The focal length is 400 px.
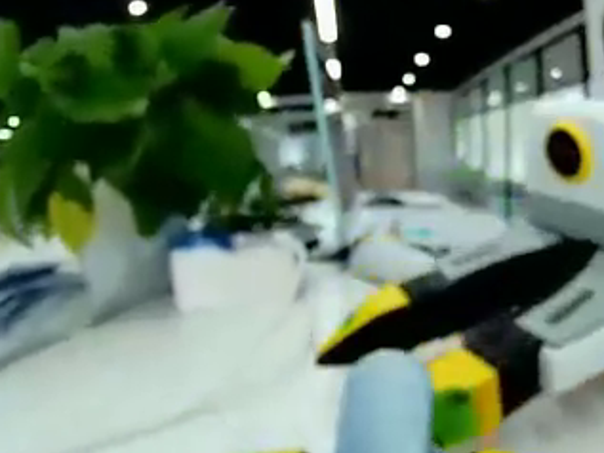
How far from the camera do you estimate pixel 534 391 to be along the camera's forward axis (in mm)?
115

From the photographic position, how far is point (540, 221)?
175 mm

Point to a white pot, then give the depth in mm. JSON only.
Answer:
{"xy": [122, 250], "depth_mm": 343}

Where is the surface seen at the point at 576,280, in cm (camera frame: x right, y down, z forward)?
(10.8, 2.0, 13.3)

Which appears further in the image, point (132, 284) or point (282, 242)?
point (132, 284)

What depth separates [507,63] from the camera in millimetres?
4700

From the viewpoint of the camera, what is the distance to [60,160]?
278 millimetres

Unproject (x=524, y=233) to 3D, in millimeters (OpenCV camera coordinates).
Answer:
(110, 2, 180)

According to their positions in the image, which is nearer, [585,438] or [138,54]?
[585,438]

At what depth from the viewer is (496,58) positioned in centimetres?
494.1

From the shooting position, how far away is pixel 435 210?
2.442 ft

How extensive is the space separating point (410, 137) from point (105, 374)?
654.7cm

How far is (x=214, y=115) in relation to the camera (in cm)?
30.8

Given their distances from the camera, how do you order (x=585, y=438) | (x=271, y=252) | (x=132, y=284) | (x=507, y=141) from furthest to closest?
(x=507, y=141) > (x=132, y=284) > (x=271, y=252) > (x=585, y=438)

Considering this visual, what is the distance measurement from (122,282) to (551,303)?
1.136 ft

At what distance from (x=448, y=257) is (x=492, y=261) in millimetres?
25

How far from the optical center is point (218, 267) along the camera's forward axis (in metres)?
0.308

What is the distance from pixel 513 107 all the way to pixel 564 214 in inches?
213.09

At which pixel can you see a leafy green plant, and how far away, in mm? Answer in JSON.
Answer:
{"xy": [128, 111], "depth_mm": 235}
